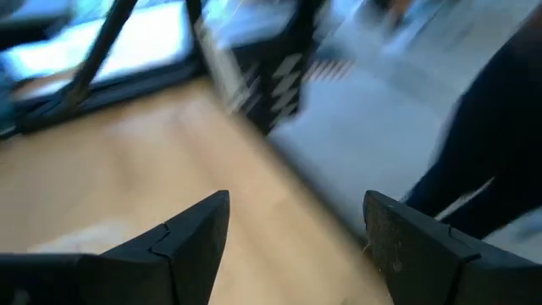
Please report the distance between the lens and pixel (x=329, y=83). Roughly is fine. 1.7 m
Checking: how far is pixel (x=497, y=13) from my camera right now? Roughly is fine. 2.3 m
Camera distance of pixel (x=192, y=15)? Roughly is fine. 0.4 m
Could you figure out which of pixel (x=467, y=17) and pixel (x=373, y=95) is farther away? Pixel (x=467, y=17)
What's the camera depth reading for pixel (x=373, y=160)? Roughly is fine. 1.3 m
